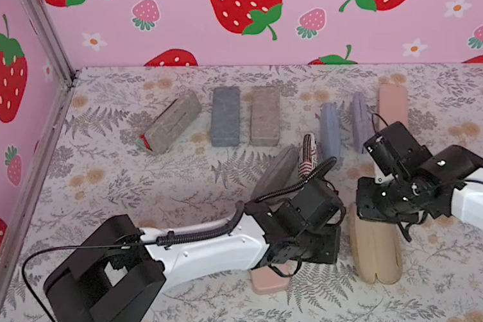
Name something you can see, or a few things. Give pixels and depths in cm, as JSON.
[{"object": "grey case mint interior", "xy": [264, 118], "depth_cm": 110.5}]
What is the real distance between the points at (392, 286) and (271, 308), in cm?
23.2
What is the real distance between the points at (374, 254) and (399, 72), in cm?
53.4
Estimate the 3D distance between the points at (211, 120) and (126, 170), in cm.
22.3
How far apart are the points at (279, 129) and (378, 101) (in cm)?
26.1
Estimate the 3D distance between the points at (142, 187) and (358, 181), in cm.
49.6
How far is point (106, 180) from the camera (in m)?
1.030
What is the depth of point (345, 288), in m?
0.881
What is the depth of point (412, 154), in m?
0.654
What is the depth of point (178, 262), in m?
0.496
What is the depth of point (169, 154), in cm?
107.2
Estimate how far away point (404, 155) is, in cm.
65.1
